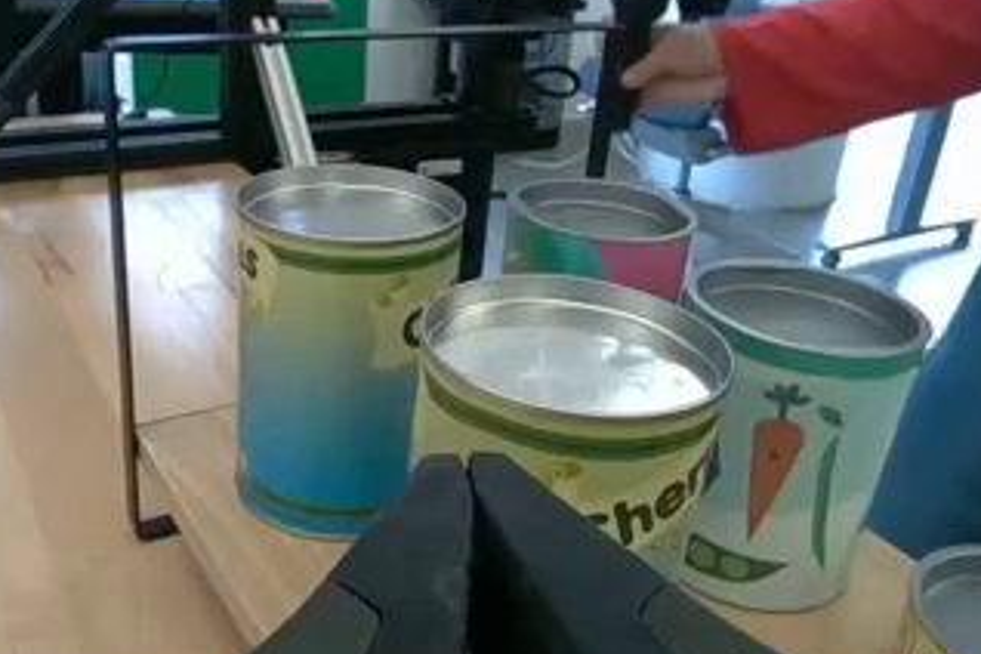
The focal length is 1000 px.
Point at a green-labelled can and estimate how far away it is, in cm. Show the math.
Position in the image: (803, 306)
Edge pixels: (788, 608), (813, 266)
Span in the image = √((813 − 788)² + (608 − 266)²) = 343 px
True span ≈ 9.9 cm
Distance from the camera = focal length × true span ÷ span in the image = 1000 × 9.9 ÷ 343 = 28.9 cm
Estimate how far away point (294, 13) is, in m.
1.107
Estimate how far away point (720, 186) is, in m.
3.061
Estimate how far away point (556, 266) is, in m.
0.323
